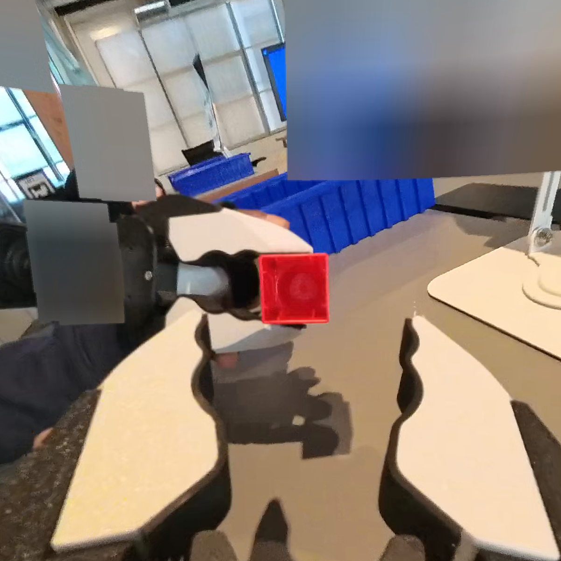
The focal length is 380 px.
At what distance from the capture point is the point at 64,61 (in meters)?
5.610

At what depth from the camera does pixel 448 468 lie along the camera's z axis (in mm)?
66

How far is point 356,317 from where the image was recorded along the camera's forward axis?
0.380 meters

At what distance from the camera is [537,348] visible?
0.251 metres

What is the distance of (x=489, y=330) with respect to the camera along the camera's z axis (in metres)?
0.289

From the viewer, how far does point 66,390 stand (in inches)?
13.31

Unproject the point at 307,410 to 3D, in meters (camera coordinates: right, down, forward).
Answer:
(0.023, 0.104, 0.276)

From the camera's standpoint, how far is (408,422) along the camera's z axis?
77 millimetres

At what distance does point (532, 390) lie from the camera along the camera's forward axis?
0.221 m

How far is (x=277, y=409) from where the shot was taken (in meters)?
0.289
